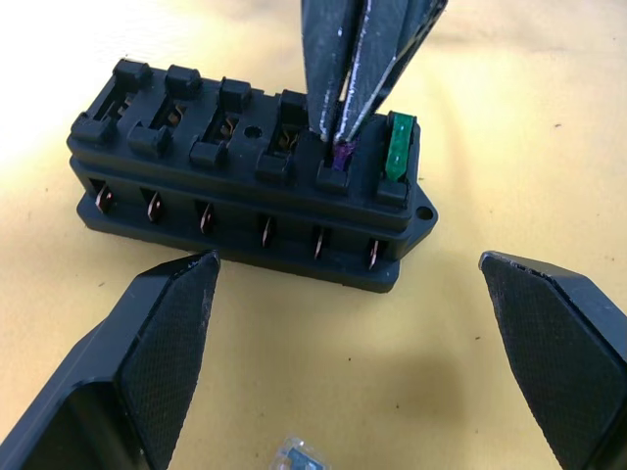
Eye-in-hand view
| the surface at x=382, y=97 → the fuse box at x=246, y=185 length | 3.9 centimeters. |
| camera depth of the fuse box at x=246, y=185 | 9.8 centimeters. |
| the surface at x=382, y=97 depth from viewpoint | 8.8 centimeters. |
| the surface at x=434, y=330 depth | 11.2 centimeters. |
